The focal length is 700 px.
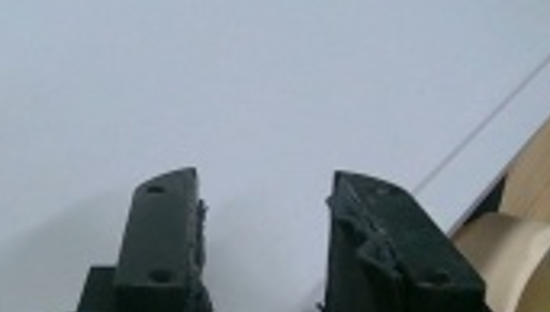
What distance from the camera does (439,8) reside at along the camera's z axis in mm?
197

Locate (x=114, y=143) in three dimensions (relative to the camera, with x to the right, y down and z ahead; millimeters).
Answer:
(-30, -2, 127)

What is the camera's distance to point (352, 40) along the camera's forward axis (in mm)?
176

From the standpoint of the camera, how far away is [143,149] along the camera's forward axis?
12.7cm

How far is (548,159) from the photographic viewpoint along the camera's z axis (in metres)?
0.469

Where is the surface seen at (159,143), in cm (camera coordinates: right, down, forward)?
(-2.2, -0.2, 13.0)

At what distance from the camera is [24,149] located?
0.116 metres

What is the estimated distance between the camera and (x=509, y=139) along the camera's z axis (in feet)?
0.536

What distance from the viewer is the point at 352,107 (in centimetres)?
15.5

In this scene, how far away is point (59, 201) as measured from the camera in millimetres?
110

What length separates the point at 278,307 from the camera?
0.105 m

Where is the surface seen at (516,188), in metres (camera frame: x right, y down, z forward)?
(0.143, 0.021, 0.438)
